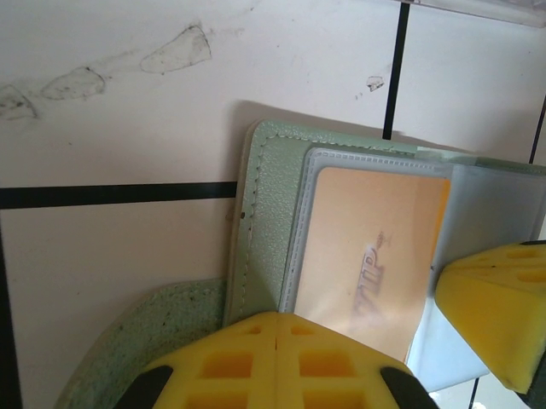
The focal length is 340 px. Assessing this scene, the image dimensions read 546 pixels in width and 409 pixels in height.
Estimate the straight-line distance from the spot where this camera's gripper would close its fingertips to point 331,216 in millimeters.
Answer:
35

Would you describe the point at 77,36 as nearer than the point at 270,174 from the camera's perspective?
Yes

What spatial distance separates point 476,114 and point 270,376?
0.121 m

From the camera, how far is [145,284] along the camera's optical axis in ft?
0.254

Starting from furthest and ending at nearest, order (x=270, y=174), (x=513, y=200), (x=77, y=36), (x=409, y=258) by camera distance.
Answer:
(x=513, y=200) > (x=409, y=258) > (x=270, y=174) > (x=77, y=36)

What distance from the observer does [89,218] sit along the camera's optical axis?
0.224 feet

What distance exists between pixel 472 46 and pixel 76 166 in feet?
0.420

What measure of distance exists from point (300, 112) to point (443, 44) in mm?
59

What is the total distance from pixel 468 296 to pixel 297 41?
0.098 meters

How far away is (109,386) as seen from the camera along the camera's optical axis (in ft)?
0.255

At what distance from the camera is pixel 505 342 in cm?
10.1

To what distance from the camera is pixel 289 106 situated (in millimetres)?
85

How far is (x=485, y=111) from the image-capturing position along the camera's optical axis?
0.128 m

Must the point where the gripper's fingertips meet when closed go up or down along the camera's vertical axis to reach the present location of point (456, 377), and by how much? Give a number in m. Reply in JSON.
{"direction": "down", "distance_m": 0.051}

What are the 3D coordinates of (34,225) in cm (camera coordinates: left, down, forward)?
(4.5, 0.4, 6.4)

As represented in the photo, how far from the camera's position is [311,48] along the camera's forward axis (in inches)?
3.33

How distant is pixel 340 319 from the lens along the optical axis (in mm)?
106

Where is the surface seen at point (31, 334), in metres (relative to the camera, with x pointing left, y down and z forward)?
(0.049, 0.026, 0.068)

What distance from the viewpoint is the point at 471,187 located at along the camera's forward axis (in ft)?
0.419

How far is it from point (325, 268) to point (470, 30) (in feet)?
0.311

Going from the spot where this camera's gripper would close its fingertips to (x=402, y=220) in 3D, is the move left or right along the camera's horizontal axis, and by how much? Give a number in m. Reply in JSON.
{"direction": "right", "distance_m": 0.041}

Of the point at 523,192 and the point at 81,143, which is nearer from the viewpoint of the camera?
the point at 81,143

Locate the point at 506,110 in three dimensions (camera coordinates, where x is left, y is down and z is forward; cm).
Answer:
(-9.5, -3.9, 13.5)

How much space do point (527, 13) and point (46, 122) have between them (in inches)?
6.24

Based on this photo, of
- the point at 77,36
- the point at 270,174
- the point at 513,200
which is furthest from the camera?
the point at 513,200

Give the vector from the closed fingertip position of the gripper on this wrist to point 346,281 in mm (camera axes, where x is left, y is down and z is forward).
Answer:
(-22, -11, 10)
